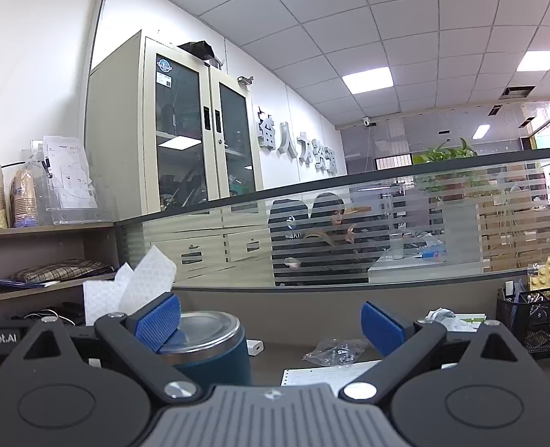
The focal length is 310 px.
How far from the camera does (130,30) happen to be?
132.6 cm

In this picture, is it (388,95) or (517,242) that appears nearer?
(517,242)

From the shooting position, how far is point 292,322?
24.46 inches

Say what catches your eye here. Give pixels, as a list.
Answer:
- clear plastic bag [333,351]
- black mesh organiser [535,320]
- striped glass partition [391,233]

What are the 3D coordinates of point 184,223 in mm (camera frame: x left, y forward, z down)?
(237, 779, 0)

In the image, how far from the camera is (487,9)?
1.590 meters

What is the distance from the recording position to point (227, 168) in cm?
135.7

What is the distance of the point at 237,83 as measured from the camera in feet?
4.843

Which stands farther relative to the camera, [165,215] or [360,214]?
[165,215]

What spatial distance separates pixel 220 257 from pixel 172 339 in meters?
0.616

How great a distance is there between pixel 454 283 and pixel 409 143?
4588 millimetres

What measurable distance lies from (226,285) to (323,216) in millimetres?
292

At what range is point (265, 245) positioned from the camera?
2.161 feet

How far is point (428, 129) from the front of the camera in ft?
14.159

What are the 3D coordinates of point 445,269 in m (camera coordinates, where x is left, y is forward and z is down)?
(-0.306, 0.487, 0.082)

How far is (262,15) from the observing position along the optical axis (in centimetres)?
195.8

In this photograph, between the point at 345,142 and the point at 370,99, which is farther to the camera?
the point at 345,142

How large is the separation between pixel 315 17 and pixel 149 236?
215.5 centimetres
